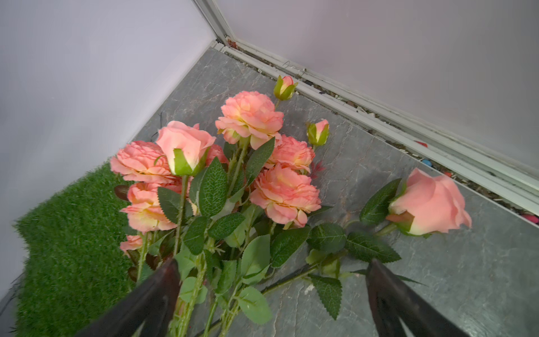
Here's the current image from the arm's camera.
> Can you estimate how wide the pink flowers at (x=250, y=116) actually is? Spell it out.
seven centimetres
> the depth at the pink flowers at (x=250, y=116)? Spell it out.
nineteen centimetres
